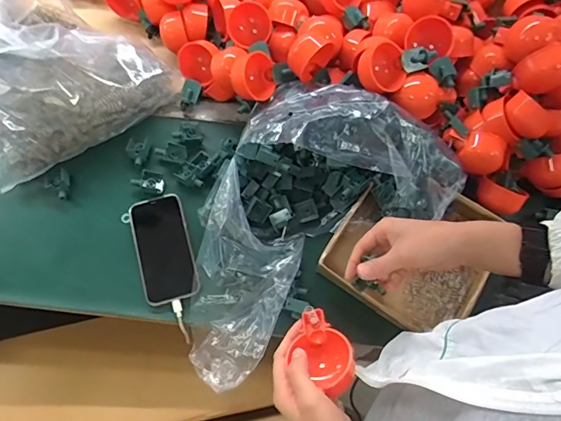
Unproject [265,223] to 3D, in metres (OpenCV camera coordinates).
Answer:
(-0.020, 0.019, 0.618)

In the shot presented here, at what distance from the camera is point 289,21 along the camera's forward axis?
0.669 metres

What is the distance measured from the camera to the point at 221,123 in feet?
2.238

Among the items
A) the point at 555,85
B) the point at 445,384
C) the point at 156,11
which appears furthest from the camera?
the point at 156,11

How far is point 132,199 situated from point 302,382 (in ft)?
1.251

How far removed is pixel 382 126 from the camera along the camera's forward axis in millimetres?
560

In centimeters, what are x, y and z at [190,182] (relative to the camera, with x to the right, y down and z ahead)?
(-12.9, -4.0, 63.7)

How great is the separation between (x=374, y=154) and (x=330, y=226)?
0.392 feet

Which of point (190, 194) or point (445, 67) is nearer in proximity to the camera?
point (445, 67)

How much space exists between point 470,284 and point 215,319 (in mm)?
336

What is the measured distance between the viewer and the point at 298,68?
592mm

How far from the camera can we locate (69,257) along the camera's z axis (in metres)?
0.624

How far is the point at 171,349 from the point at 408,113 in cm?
48.7

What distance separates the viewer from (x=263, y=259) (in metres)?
0.587

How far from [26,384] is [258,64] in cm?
58.6

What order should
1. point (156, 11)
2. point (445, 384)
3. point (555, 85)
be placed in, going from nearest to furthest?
point (445, 384) → point (555, 85) → point (156, 11)

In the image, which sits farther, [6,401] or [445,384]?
[6,401]

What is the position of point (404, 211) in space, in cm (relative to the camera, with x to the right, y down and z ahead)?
(16.1, 0.1, 57.4)

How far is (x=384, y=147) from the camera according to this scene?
0.558m

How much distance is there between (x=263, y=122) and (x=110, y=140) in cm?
24.1

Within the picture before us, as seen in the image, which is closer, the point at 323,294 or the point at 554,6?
the point at 323,294

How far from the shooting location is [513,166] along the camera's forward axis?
622 mm

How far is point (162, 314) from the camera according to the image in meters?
0.587
